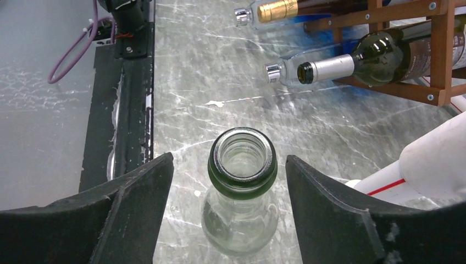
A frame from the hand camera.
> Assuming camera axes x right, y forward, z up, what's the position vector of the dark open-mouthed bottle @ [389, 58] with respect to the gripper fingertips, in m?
(0.201, 0.154, 0.112)
